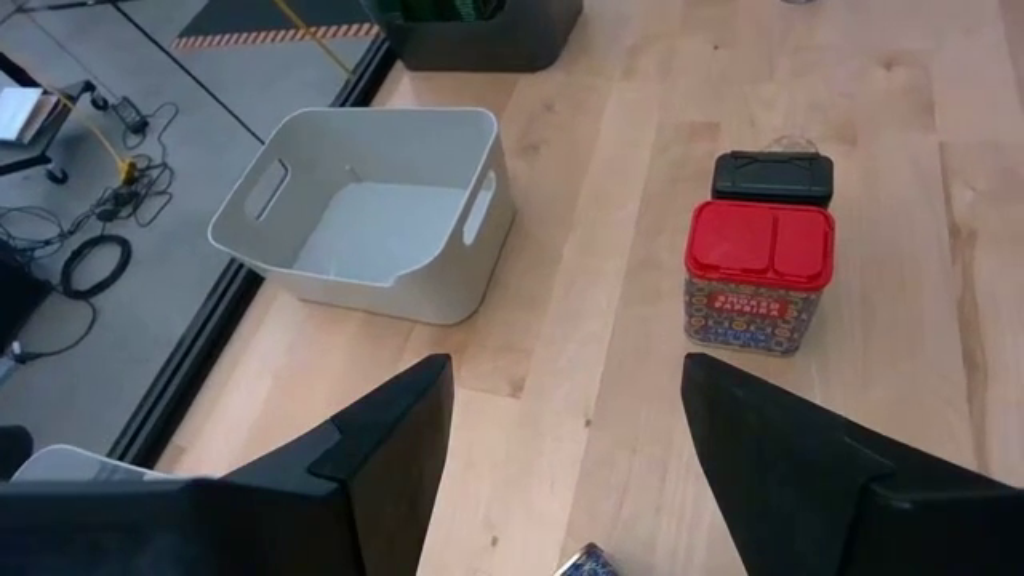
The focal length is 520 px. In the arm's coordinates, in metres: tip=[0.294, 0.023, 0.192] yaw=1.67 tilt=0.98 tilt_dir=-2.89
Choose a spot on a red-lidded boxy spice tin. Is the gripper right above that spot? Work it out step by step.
Red-lidded boxy spice tin: at (762, 245)
Where the gripper would land: (622, 542)
Gap right in the picture ≈ 0.084 m
Gap up in the picture ≈ 0.113 m
Picture right, in the arm's axes = (cos(yaw), sin(yaw)) = (cos(1.67), sin(1.67)) = (-0.099, 0.995)
Picture up, in the arm's axes = (-sin(yaw), cos(yaw)) = (-0.995, -0.099)
Move = gap right × picture right + gap up × picture up = 0.084 × (-0.099, 0.995) + 0.113 × (-0.995, -0.099) = (-0.121, 0.072) m
Target = tip + move = (0.294, 0.023) + (-0.121, 0.072) = (0.173, 0.095) m
Distance to move = √((-0.121)² + 0.072²) = 0.141 m
Lined up (within 0.02 m)? 0.141 ≥ 0.02, so no
